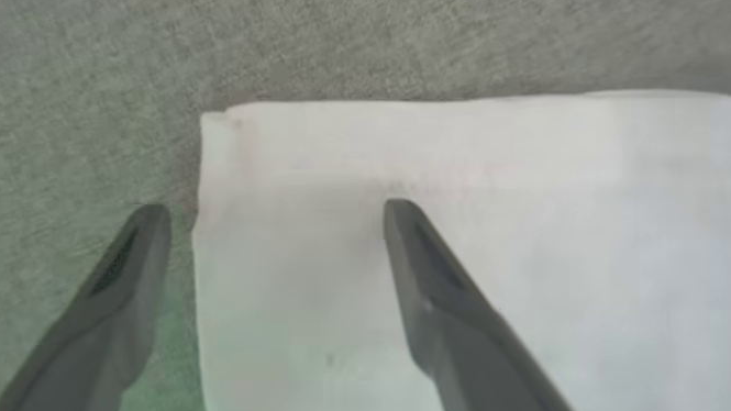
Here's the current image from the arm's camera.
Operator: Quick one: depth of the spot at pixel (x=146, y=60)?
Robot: about 11.1 cm
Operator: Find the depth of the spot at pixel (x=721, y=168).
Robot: about 12.1 cm
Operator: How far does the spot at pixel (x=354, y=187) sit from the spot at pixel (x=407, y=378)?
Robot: about 4.0 cm
